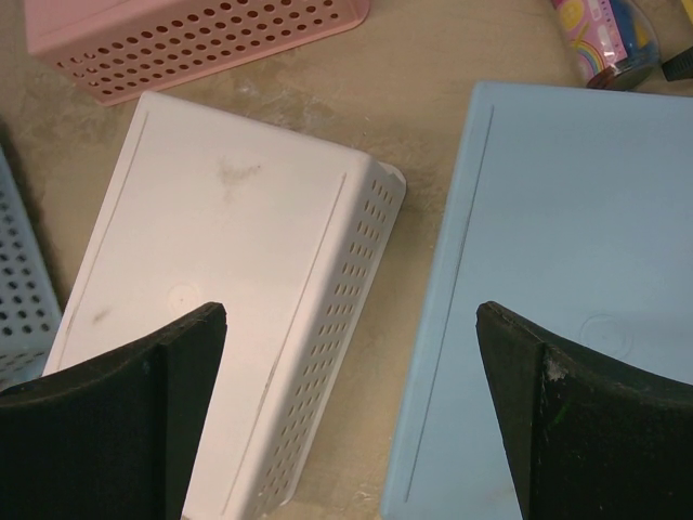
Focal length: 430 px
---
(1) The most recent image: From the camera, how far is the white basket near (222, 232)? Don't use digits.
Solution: Twenty-nine centimetres.
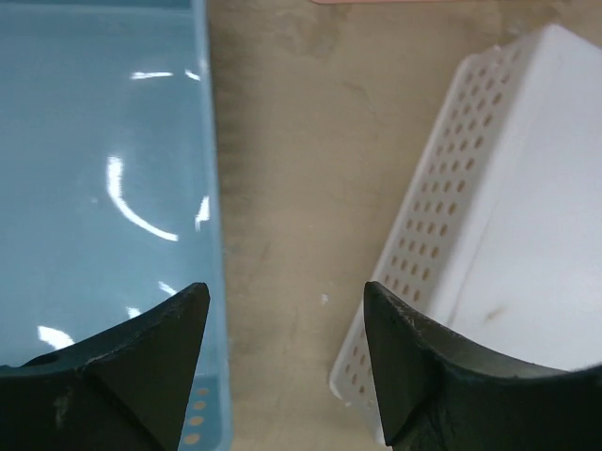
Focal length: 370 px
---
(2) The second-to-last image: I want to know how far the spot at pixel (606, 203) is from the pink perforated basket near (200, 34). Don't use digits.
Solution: Thirty-three centimetres.
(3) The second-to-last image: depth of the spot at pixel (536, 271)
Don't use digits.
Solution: Twenty-three centimetres.
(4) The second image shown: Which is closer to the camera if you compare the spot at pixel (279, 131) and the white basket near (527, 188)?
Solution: The white basket near (527, 188).
